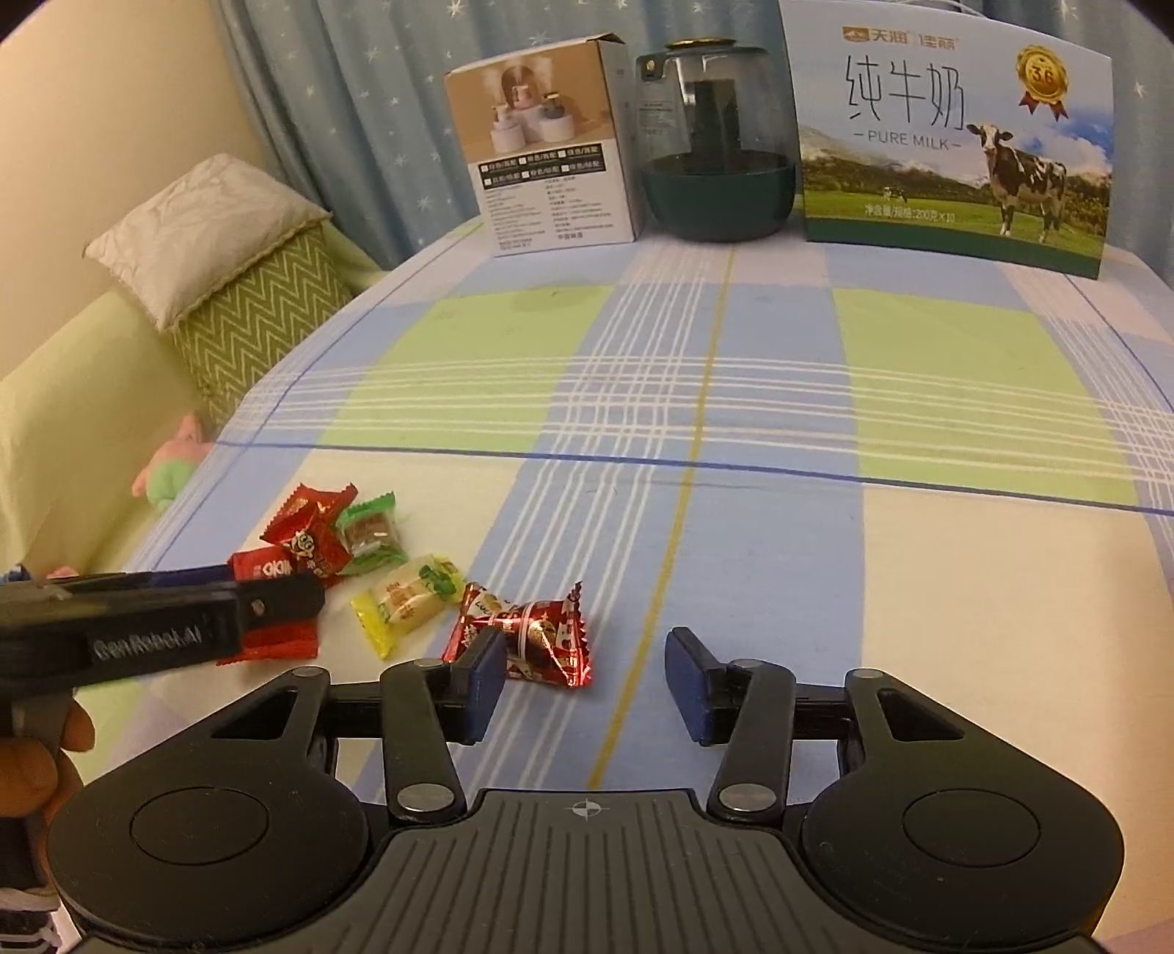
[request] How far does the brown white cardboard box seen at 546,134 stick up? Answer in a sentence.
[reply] Its top is 0.171 m up.
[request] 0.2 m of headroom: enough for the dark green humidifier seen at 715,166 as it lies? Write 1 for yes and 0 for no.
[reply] 1
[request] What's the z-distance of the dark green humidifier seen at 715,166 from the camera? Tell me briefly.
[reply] 0.355 m, roughly.
